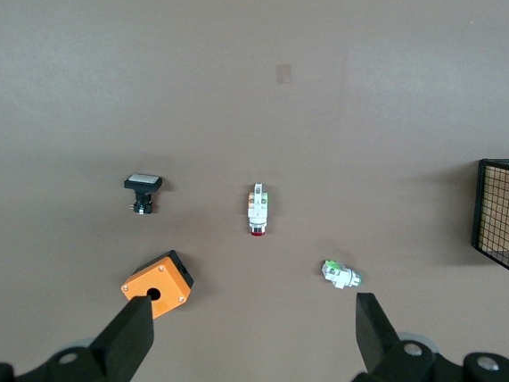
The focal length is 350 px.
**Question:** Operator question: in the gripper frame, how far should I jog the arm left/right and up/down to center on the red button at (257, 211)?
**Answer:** Left: 2.4 centimeters / down: 3.4 centimeters

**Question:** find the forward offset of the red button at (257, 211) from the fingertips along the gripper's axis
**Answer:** Roughly 37.9 centimeters

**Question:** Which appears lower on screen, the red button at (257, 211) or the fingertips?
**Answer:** The fingertips

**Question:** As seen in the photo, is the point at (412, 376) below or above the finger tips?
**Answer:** Below

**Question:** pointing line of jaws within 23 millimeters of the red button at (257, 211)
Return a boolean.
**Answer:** False

